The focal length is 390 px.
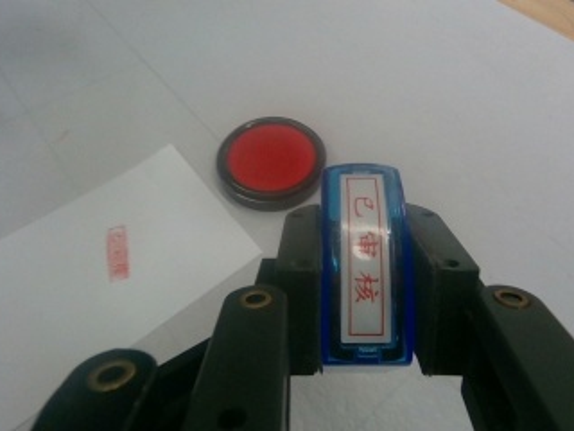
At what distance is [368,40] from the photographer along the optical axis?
32.9cm

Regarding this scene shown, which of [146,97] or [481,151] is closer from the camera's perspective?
[481,151]

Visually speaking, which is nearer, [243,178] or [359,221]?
[359,221]

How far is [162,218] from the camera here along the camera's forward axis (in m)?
0.244

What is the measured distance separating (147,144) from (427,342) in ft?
0.812

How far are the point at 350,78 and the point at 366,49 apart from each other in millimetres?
40

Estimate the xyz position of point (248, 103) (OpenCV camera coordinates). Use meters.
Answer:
(-0.028, -0.083, 0.294)

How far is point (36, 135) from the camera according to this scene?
0.944 feet

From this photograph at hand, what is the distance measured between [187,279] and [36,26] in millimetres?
290

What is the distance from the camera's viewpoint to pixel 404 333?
0.083m

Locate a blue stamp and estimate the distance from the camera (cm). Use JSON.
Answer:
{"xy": [363, 261], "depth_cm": 8.5}

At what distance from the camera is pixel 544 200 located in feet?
0.765

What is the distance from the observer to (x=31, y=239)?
0.242 m

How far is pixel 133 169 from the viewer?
266 millimetres

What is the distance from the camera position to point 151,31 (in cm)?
34.7

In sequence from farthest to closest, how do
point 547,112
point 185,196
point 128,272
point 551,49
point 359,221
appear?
point 551,49
point 547,112
point 185,196
point 128,272
point 359,221

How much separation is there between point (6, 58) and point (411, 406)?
0.390 meters

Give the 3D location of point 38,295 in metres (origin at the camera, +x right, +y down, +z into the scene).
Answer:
(-0.134, 0.043, 0.223)
